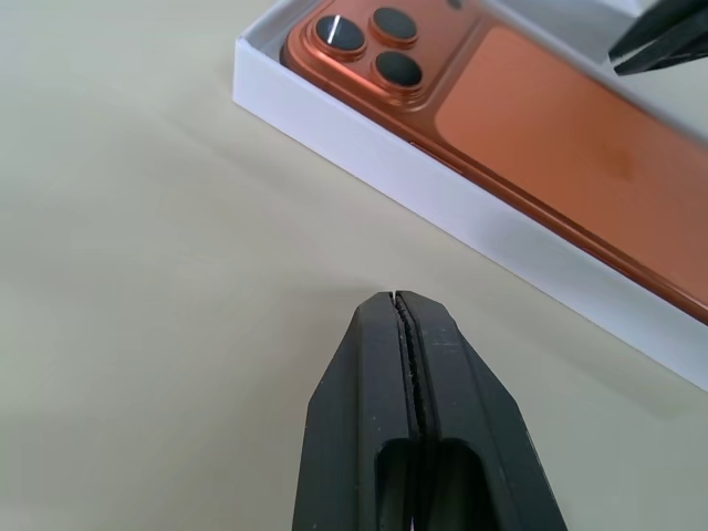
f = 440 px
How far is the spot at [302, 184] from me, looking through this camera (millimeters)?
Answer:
Approximately 118 mm.
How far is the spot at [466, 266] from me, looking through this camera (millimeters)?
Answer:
Approximately 121 mm.
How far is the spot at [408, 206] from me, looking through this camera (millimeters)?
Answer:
Approximately 123 mm.
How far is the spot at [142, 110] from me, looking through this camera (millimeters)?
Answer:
Approximately 112 mm.
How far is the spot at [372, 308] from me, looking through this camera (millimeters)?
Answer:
Approximately 82 mm.
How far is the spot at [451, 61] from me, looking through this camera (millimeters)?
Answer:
Approximately 128 mm.
